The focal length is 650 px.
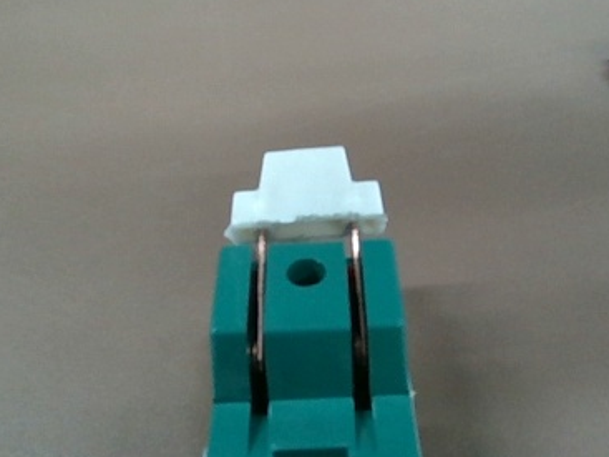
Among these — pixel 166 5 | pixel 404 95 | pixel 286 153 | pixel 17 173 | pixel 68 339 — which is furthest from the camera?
pixel 166 5

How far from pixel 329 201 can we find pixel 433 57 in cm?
19.2

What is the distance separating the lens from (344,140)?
0.270 metres

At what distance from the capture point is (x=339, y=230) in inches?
6.19

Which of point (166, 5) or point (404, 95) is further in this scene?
point (166, 5)

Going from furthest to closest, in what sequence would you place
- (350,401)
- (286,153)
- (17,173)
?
(17,173) > (286,153) > (350,401)

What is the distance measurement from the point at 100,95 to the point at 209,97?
5.3 centimetres

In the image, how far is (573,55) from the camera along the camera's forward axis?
317 mm

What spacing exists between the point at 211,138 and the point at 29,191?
0.075 m

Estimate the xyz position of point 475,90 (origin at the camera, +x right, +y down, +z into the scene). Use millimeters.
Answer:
(79, -63, 295)

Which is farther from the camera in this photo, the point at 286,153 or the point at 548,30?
the point at 548,30

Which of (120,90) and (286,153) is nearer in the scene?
(286,153)

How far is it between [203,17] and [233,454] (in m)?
0.298

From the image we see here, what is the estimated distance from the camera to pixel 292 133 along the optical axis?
27.6 centimetres

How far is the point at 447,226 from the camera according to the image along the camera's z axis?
0.225 meters

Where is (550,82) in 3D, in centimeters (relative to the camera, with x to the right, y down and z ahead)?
(11.5, -6.8, 29.8)

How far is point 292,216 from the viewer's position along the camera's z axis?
0.156 m

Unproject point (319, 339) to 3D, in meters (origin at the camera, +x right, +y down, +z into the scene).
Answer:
(0.003, 0.023, 0.132)

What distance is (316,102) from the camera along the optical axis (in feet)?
0.968

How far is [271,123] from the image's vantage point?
283mm

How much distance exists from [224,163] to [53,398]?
0.381ft

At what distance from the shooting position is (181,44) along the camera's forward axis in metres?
0.349

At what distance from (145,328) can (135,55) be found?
0.192 m
